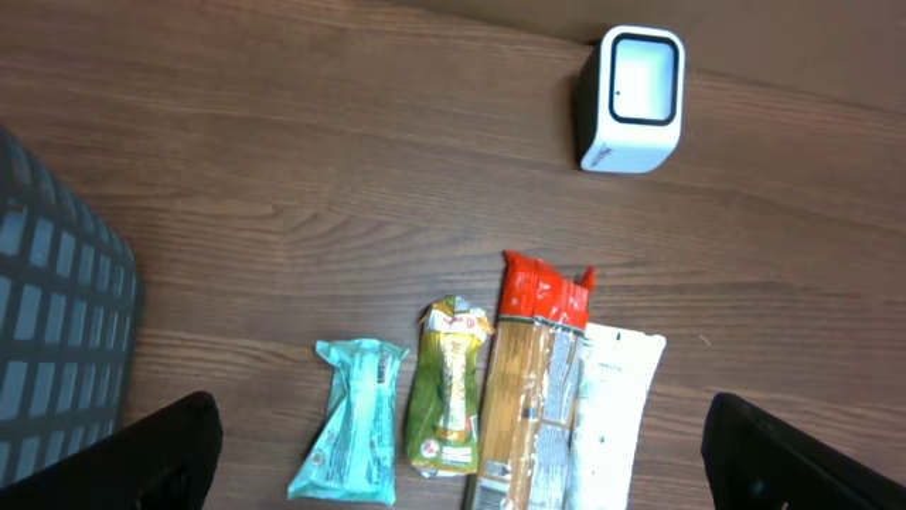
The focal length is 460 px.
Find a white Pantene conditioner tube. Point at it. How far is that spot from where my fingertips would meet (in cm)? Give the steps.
Where the fingertips would meet: pixel (450, 419), depth ≈ 9.5 cm
White Pantene conditioner tube: pixel (620, 352), depth ≈ 41.8 cm
Ahead = object depth - fingertip depth = 41.8 - 9.5 = 32.3 cm
Right of the fingertips ≈ 15.2 cm
Down from the fingertips ≈ 5.3 cm
Total distance = √(ahead² + right² + down²) = √(32.3² + 15.2² + 5.3²) = 36.1 cm
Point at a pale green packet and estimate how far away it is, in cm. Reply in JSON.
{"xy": [347, 466], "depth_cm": 34.9}
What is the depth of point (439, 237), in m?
0.446
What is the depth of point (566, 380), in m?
0.391
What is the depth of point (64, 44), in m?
0.430
